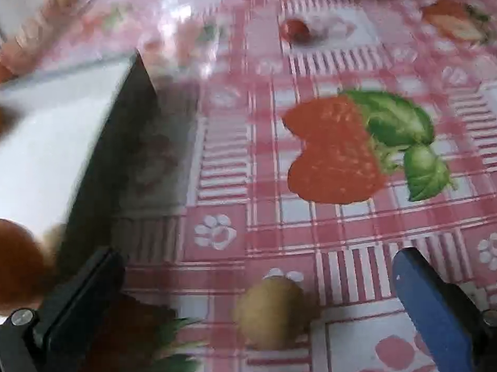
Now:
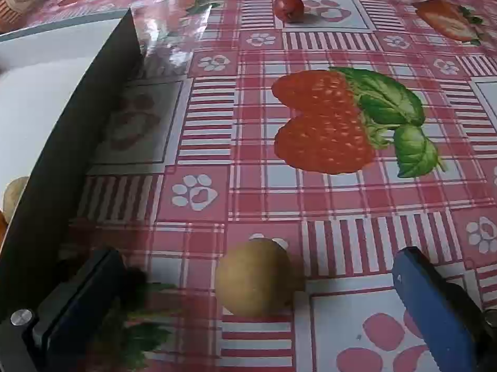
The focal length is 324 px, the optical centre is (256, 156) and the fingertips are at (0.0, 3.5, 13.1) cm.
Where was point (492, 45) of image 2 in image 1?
out of view
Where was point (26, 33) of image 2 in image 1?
[41, 78]
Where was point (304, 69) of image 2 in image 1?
[313, 95]
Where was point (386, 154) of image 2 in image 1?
[396, 178]
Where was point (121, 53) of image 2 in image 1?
[134, 93]
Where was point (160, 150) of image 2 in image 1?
[180, 192]
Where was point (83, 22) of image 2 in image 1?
[94, 63]
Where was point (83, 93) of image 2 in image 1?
[101, 138]
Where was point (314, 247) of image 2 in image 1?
[328, 277]
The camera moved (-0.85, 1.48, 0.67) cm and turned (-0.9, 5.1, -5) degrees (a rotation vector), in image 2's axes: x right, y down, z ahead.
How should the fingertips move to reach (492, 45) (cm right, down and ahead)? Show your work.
Match in image 1: out of view, so can't triangulate
Depth by eye ≈ 21.2 cm
Right of the camera ≈ 20.2 cm
Down from the camera ≈ -9.5 cm
Offset = (right, down, depth) − fingertips = (20.2, -9.5, 21.2) − (0.0, 3.5, 13.1) = (20.2, -13.0, 8.1) cm
Between the fingers? no
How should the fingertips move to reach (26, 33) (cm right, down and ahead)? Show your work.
Match in image 1: (41, 78)
Lens distortion: too large to triangulate
Depth by eye ≈ 19.6 cm
Right of the camera ≈ -18.3 cm
Down from the camera ≈ -9.8 cm
Offset = (right, down, depth) − fingertips = (-18.3, -9.8, 19.6) − (0.0, 3.5, 13.1) = (-18.3, -13.3, 6.5) cm
Between the fingers? no
